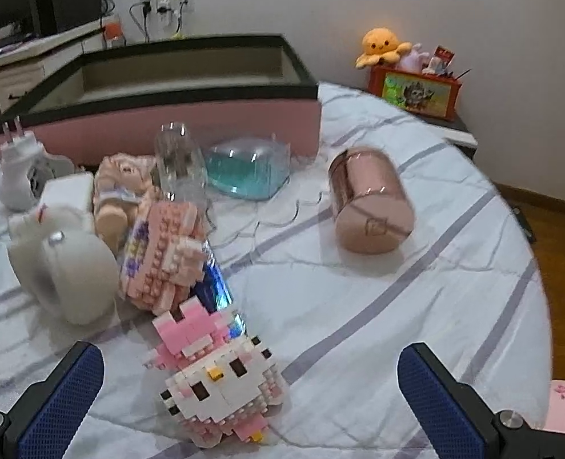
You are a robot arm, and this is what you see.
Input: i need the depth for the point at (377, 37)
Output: Depth: 109.1 centimeters.
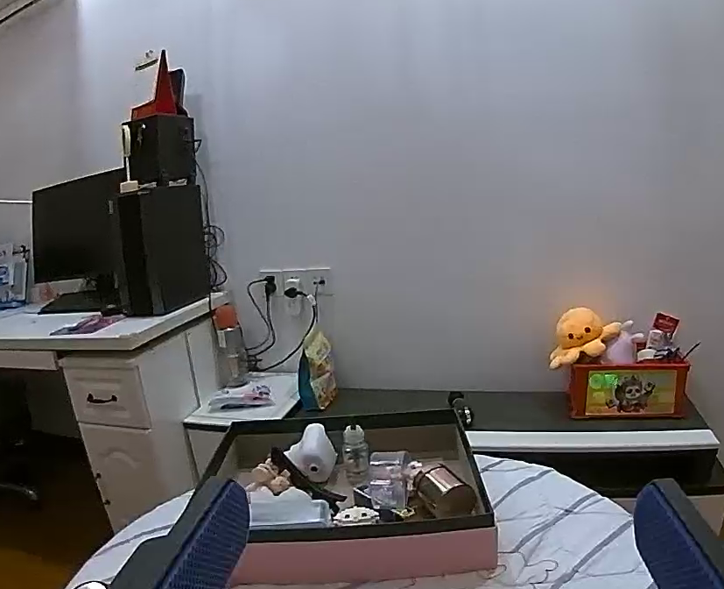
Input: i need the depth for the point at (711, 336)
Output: Depth: 140.2 centimeters.
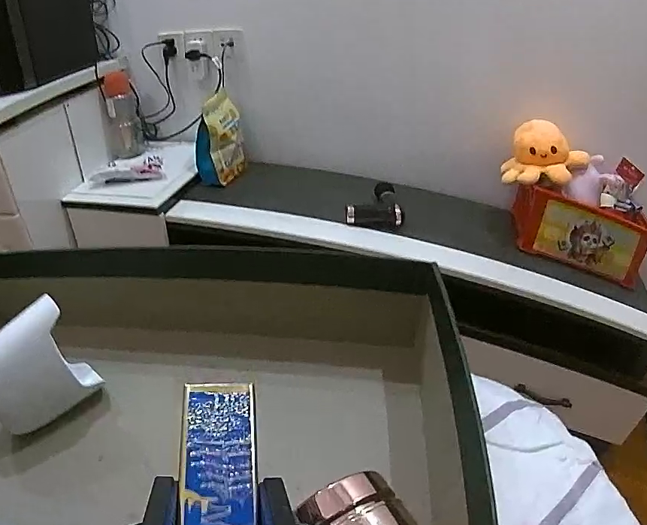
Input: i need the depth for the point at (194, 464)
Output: Depth: 10.1 centimeters.
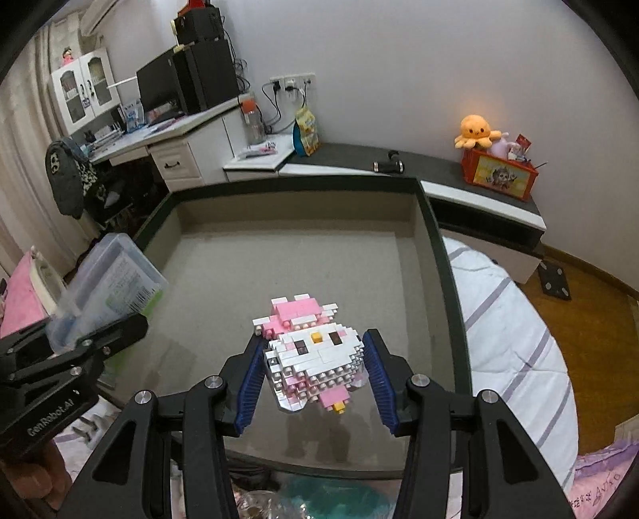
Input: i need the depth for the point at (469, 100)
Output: Depth: 71.0 centimeters.
